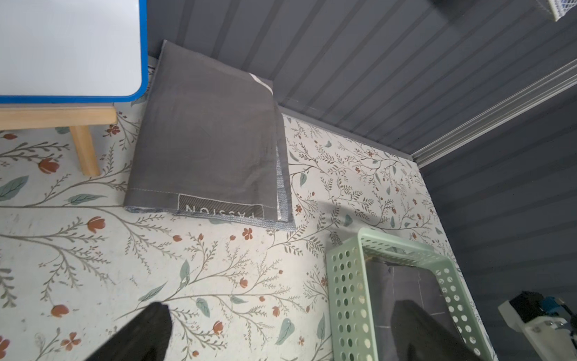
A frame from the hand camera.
- distance camera the folded grey pillowcase seen at (208, 143)
Give it in cm.
- About 32.4 cm.
- From the camera's point of view, which is nearer: pixel (137, 342) or the counter seen at (51, 246)?
- Pixel (137, 342) sits closer.
- Of pixel (110, 145) and pixel (550, 55), which sits deeper in the scene?
- Pixel (550, 55) is deeper.
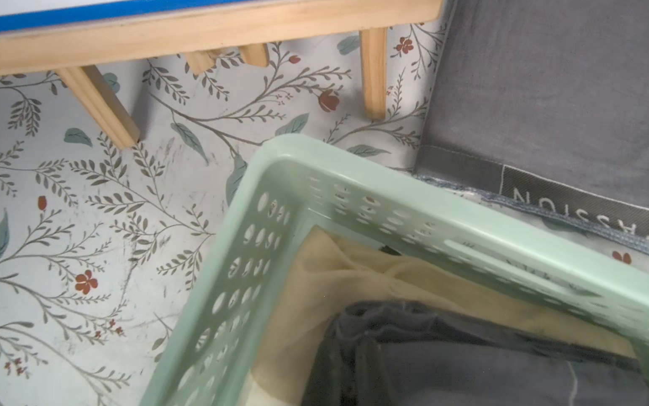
- distance camera the woven label seen at (587, 212)
Give it in cm.
- About 16.5 cm.
- From the camera's point of view, which is nearer: pixel (516, 206) or pixel (25, 155)?
- Pixel (516, 206) sits closer.
- Of pixel (553, 157) and pixel (414, 77), which sits deeper in the scene?
- Pixel (414, 77) is deeper.
